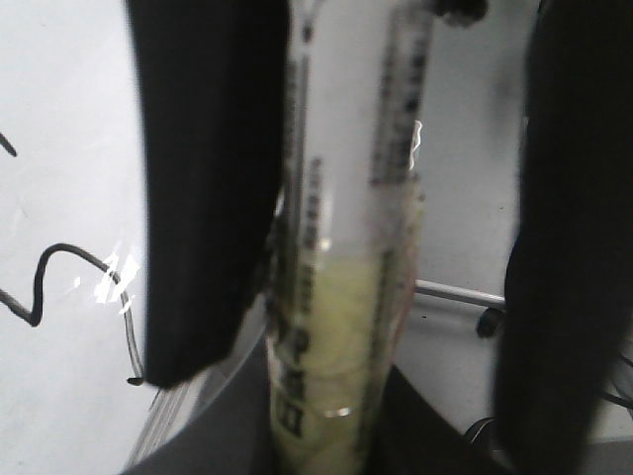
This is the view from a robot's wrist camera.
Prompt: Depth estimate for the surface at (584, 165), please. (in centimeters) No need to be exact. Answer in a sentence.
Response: The surface at (584, 165) is at a depth of 6 cm.

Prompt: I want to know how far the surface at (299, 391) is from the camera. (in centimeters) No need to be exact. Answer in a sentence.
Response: Relative to the camera, the surface at (299, 391) sits at a depth of 7 cm.

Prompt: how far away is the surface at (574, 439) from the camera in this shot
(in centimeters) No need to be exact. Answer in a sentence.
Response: The surface at (574, 439) has a depth from the camera of 6 cm.

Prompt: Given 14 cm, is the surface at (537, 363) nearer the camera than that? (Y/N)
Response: Y.

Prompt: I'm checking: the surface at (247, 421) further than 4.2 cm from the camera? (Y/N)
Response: Y.

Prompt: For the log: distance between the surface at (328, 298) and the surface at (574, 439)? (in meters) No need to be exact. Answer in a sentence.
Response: Taking depth into account, the surface at (328, 298) and the surface at (574, 439) are 0.04 m apart.

